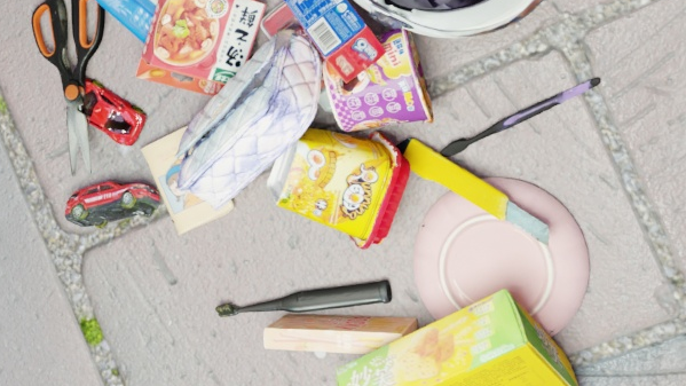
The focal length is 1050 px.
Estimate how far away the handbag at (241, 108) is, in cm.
114.4
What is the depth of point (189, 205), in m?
1.240
